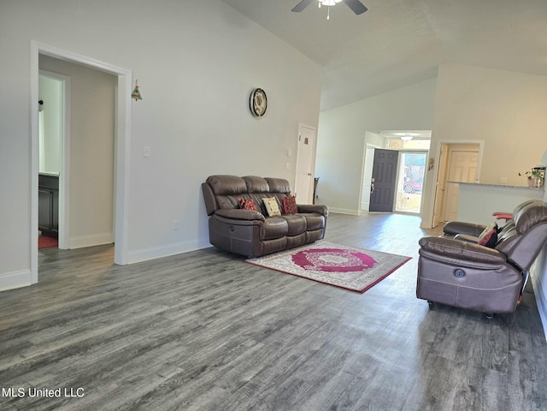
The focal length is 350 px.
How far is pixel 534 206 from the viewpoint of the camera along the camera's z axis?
2730 mm

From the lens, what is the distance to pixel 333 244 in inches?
210

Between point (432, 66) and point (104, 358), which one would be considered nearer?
point (104, 358)

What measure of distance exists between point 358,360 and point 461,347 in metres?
0.79

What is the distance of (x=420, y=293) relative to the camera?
2.96 metres

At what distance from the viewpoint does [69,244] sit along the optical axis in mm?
4297

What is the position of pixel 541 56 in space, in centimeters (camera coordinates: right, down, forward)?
(439, -243, 570)

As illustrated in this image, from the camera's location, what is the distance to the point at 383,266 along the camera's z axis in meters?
4.20

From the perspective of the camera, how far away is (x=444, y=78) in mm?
7641

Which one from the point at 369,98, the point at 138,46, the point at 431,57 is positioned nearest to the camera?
the point at 138,46

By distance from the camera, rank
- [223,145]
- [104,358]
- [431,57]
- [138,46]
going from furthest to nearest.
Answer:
[431,57] > [223,145] > [138,46] > [104,358]

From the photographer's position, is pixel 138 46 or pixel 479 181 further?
pixel 479 181

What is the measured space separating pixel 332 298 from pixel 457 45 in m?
5.68

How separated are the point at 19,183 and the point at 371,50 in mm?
5733

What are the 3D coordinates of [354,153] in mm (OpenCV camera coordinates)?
(2195, -1405, 9461)

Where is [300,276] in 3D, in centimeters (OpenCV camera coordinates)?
(28, 75, 366)

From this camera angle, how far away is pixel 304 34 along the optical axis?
5.55 metres

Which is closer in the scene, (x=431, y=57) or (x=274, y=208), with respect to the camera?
(x=274, y=208)

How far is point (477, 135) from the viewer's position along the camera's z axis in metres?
7.45

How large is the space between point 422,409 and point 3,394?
6.52 feet

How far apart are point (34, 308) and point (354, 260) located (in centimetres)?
332

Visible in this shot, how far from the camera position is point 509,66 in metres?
6.73

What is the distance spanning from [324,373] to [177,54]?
368 centimetres
